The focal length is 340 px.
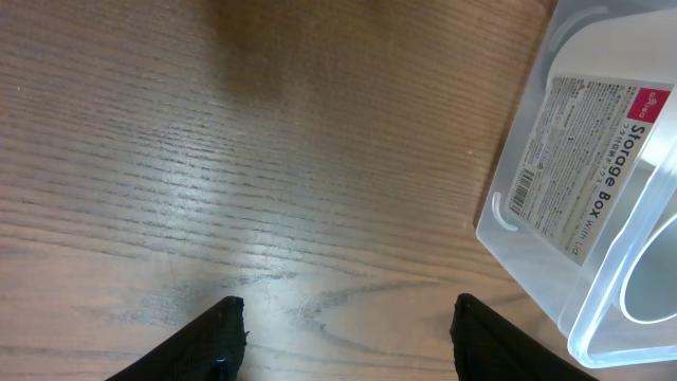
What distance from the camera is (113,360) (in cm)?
21.3

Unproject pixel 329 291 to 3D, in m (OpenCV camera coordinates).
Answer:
(-0.011, 0.066, 0.233)

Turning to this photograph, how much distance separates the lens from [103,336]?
0.20 m

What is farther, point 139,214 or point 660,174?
point 139,214

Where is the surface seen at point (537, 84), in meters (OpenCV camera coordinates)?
(0.111, -0.063, 0.197)

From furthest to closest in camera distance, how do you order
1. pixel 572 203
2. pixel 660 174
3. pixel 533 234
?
pixel 533 234 → pixel 572 203 → pixel 660 174

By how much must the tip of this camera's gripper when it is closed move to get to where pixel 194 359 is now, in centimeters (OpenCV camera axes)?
(-2.9, -0.1, -2.9)

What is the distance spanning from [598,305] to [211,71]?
0.632ft

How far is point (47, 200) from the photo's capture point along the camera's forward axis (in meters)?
0.17

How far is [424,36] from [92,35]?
153 mm

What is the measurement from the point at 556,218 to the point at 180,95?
0.599 ft

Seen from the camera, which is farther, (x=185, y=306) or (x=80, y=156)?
(x=185, y=306)

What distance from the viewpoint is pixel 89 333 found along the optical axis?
20.1 cm

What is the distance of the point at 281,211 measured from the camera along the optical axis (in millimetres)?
200

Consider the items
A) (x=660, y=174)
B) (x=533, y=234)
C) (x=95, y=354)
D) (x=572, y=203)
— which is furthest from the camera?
(x=95, y=354)

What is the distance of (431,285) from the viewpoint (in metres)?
0.26

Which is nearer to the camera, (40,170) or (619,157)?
(619,157)

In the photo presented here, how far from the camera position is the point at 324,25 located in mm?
164

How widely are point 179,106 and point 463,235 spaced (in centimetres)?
19.5

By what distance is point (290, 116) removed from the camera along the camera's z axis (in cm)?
17.8

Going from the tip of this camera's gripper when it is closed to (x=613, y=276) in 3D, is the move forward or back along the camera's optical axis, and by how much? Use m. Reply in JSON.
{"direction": "forward", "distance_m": 0.033}

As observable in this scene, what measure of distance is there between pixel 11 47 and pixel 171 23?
63 mm

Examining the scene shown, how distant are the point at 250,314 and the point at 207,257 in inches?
2.04

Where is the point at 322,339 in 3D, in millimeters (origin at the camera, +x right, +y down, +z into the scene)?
(-17, 106, 250)

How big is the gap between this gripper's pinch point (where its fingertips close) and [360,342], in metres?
0.18

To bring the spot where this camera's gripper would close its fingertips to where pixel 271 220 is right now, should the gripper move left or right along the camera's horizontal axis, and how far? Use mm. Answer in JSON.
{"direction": "left", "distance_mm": 42}

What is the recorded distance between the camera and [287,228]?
205 millimetres
